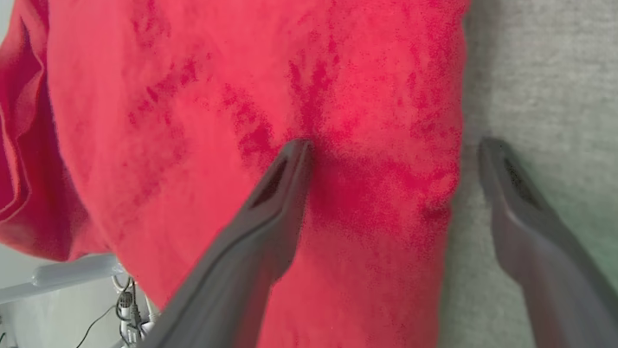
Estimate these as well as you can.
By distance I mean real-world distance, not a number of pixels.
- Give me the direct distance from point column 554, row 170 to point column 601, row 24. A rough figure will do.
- 1 inch
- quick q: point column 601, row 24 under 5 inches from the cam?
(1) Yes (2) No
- (1) Yes
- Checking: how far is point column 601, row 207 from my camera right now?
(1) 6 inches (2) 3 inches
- (2) 3 inches
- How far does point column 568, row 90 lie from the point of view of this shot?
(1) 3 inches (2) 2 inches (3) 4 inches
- (1) 3 inches
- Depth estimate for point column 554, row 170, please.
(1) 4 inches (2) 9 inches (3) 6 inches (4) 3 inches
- (4) 3 inches
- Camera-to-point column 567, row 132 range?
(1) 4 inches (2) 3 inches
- (2) 3 inches
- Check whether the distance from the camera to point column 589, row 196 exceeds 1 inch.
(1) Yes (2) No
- (1) Yes
